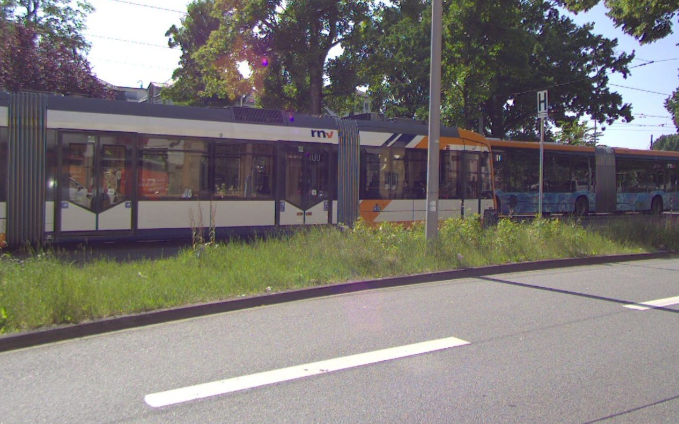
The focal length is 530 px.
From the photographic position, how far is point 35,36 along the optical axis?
2140cm

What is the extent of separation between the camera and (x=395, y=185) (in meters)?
17.5

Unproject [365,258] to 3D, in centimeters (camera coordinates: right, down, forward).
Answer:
(41, 72, 875)

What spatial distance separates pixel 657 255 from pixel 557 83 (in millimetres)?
36636

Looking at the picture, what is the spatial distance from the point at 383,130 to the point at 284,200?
11.9ft

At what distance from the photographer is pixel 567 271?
9018 millimetres

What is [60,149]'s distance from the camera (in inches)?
428

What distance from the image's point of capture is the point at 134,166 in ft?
37.9

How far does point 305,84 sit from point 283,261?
799 inches

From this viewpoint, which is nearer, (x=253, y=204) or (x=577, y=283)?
(x=577, y=283)

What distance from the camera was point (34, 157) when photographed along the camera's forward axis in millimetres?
10598

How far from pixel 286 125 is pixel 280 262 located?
595cm

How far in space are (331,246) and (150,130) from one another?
5549 millimetres

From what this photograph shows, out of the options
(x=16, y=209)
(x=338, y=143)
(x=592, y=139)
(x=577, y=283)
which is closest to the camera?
(x=577, y=283)

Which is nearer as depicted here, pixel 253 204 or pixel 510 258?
pixel 510 258

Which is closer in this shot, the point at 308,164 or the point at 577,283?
the point at 577,283

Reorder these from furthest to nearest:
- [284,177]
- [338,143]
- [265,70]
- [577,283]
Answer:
[265,70] > [284,177] > [338,143] > [577,283]

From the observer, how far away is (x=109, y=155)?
1347cm

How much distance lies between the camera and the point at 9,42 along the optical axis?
2084 cm

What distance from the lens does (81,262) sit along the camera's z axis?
7.90m

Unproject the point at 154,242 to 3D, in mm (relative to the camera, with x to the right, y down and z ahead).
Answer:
(-4174, 662, 11801)

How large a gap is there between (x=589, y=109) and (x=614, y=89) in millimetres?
3607

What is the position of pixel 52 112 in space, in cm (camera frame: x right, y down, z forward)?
(-599, -199, 1070)
